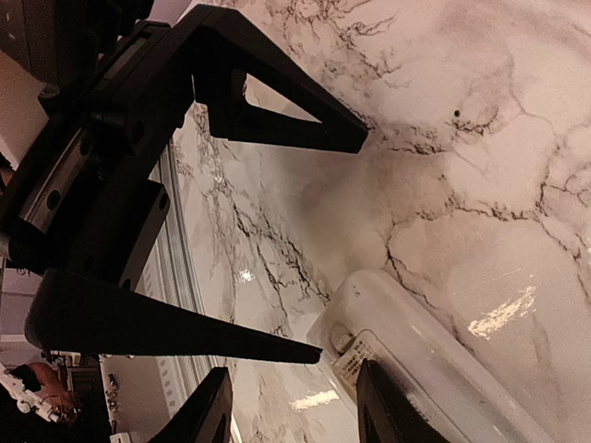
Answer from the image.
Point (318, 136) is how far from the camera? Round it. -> Around 13 centimetres
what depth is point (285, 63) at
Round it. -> Around 11 centimetres
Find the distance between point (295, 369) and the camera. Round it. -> Around 15 centimetres
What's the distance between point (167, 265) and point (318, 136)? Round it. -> Around 22 centimetres
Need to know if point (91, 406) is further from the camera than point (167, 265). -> Yes
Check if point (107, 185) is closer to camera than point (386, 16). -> Yes
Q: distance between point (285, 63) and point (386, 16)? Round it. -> Around 7 centimetres
